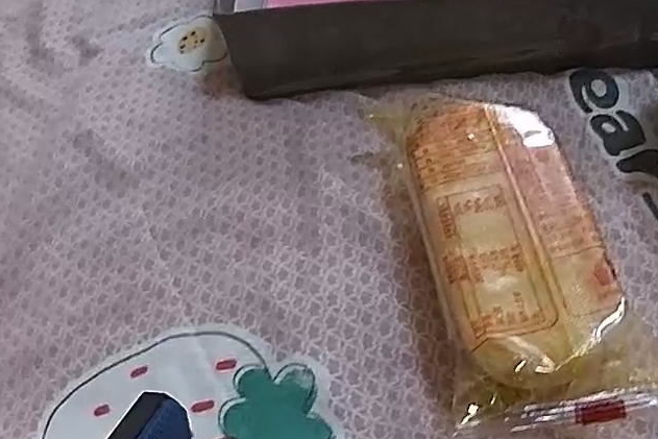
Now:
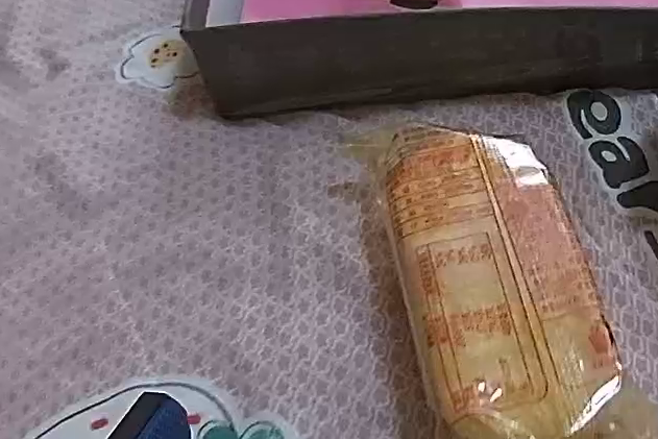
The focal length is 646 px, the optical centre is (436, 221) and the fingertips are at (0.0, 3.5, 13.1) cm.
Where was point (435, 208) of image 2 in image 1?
[452, 165]
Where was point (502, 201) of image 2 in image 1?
[512, 159]
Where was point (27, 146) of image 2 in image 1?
[65, 123]
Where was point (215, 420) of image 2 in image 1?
[250, 364]
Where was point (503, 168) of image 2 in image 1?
[512, 131]
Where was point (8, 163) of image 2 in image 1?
[46, 139]
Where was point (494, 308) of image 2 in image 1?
[507, 249]
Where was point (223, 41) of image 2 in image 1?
[252, 23]
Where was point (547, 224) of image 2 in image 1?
[554, 179]
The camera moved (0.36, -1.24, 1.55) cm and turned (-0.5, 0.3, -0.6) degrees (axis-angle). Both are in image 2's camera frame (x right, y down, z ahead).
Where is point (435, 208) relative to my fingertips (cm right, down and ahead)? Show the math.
Same point in image 1: (452, 165)
Lens distortion: small
Without the rotation = (452, 165) rotated by (0.5, -0.3, 0.6) degrees = (449, 159)
Parallax in y = 159 − 208 = -49 px
Pixels from centre = 159 − 221 = -62 px
Depth = (focal length × move down − pixels from centre × move ahead) ÷ parallax = (646 × (-1.24) − (-62) × 1.55) ÷ (-49) = (-801.04 − (-96.1)) ÷ (-49) = -704.94 ÷ (-49) = 14.4 cm
Right of the camera = (x − centre x) × depth ÷ focal length = (435 − 436) × 14.4 ÷ 646 = 0.0 cm
Down from the camera = (y − centre y) × depth ÷ focal length = (208 − 221) × 14.4 ÷ 646 = -0.3 cm
Offset = (right, down, depth) − fingertips = (0.0, -0.3, 14.4) − (0.0, 3.5, 13.1) = (0.0, -3.8, 1.3) cm
Between the fingers? no
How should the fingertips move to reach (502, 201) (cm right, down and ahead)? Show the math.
Same point in image 1: (512, 159)
Lens distortion: small
Without the rotation = (512, 159) rotated by (0.5, -0.3, 0.6) degrees = (509, 154)
Parallax in y = 154 − 201 = -47 px
Pixels from centre = 154 − 221 = -67 px
Depth = (focal length × move down − pixels from centre × move ahead) ÷ parallax = (646 × (-1.24) − (-67) × 1.55) ÷ (-47) = (-801.04 − (-103.85)) ÷ (-47) = -697.19 ÷ (-47) = 14.8 cm
Right of the camera = (x − centre x) × depth ÷ focal length = (502 − 436) × 14.8 ÷ 646 = 1.5 cm
Down from the camera = (y − centre y) × depth ÷ focal length = (201 − 221) × 14.8 ÷ 646 = -0.5 cm
Offset = (right, down, depth) − fingertips = (1.5, -0.5, 14.8) − (0.0, 3.5, 13.1) = (1.5, -4.0, 1.7) cm
Between the fingers? no
